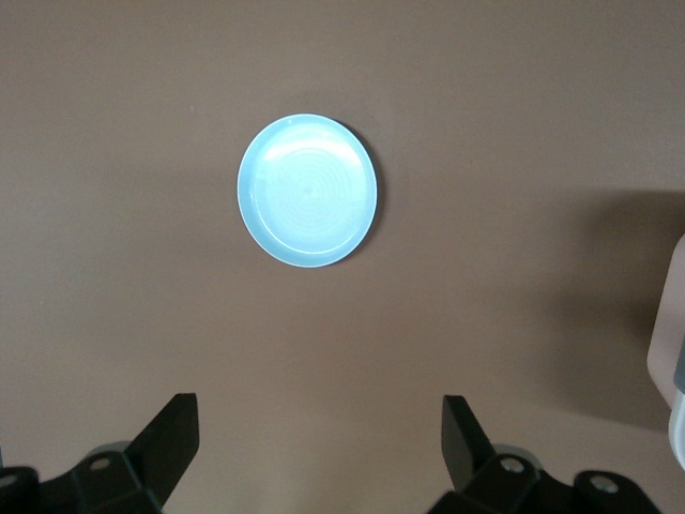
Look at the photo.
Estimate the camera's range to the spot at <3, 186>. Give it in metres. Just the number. 0.693
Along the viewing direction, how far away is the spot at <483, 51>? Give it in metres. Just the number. 0.433
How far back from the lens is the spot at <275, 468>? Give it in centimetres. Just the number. 63.5
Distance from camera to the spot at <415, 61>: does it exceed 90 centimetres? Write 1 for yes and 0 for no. 0
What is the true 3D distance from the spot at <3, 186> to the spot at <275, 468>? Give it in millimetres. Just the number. 648
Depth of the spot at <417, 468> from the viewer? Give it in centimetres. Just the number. 55.8
